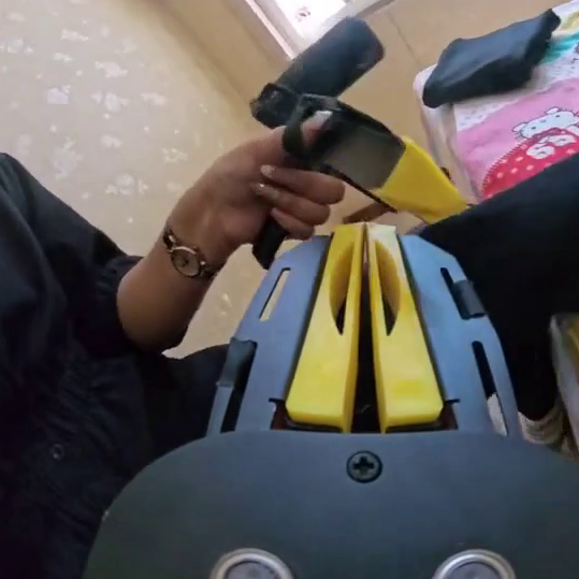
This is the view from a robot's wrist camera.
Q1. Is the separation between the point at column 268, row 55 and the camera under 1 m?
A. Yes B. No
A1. B

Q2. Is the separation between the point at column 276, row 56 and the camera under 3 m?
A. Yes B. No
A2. A

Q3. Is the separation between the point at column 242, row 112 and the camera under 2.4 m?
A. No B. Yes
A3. B

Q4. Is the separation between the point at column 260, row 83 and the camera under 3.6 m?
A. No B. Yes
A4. B

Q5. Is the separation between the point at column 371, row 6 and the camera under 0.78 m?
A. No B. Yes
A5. A

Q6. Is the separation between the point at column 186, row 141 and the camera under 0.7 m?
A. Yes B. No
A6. B

